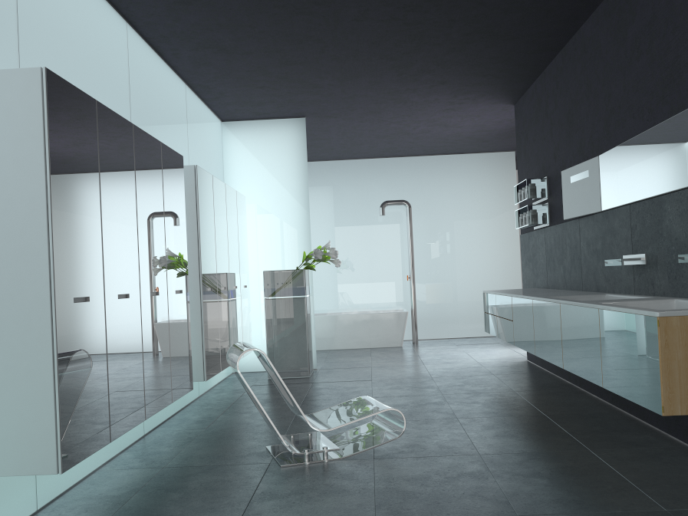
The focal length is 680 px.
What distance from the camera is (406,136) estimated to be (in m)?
12.0

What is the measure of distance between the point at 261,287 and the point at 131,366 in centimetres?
537

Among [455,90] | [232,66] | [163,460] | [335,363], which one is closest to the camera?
[163,460]

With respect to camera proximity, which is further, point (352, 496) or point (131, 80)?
point (131, 80)

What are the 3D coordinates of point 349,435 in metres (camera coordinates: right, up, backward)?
(0.04, -1.45, -5.52)

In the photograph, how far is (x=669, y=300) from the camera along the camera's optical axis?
481cm

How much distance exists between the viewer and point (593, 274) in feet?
22.4

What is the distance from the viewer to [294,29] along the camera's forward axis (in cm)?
666

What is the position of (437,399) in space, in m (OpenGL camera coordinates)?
(1.00, -1.51, -7.21)

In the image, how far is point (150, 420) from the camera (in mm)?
6369

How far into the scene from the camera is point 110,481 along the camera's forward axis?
4.77 metres

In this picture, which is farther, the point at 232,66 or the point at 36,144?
the point at 232,66

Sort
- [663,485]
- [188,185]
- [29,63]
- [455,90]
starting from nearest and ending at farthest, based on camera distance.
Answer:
1. [663,485]
2. [29,63]
3. [188,185]
4. [455,90]

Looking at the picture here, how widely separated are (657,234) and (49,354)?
173 inches

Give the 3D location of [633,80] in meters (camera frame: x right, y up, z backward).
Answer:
(2.41, 1.48, -5.66)

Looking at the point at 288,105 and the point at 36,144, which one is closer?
the point at 36,144

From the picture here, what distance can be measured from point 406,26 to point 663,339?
4.26 meters

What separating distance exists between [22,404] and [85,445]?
48 cm

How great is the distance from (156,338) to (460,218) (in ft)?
31.1

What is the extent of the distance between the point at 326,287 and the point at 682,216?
31.5ft

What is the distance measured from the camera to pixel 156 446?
5730 millimetres

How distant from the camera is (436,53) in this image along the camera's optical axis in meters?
7.56

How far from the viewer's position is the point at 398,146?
42.5ft
